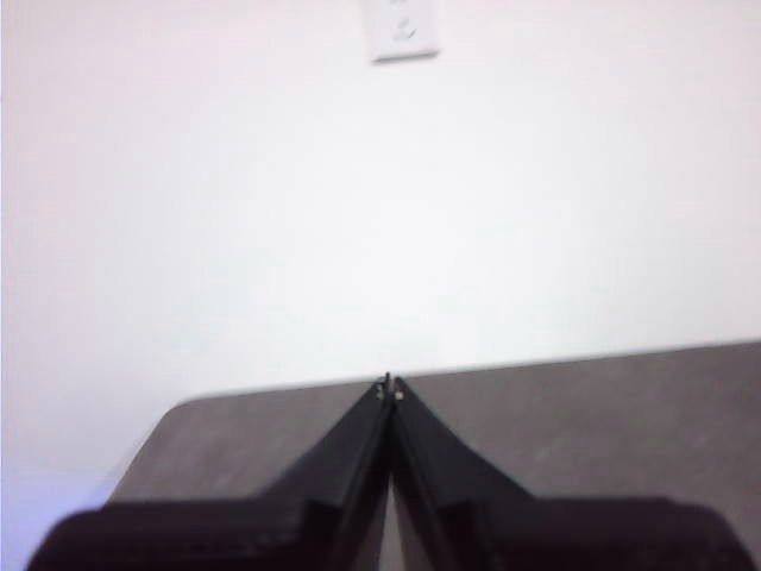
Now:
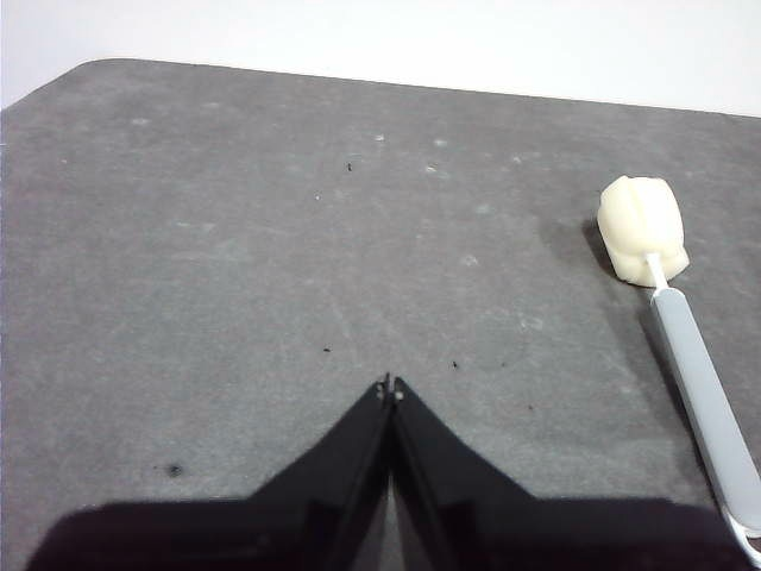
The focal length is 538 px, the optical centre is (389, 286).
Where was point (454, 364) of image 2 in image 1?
out of view
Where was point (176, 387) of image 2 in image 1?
out of view
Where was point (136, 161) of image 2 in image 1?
hidden
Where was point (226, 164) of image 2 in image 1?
hidden
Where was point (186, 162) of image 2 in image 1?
hidden
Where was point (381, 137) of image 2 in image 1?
hidden
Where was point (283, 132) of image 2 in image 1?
hidden
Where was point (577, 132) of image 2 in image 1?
[579, 407]
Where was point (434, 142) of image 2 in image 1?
hidden
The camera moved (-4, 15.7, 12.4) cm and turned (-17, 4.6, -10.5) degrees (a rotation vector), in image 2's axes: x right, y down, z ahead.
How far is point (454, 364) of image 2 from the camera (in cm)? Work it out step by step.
Match in image 1: out of view, so can't triangulate
Estimated depth ≈ 29.9 cm
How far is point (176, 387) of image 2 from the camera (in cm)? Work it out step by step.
Match in image 1: out of view, so can't triangulate
Estimated depth ≈ 26.6 cm
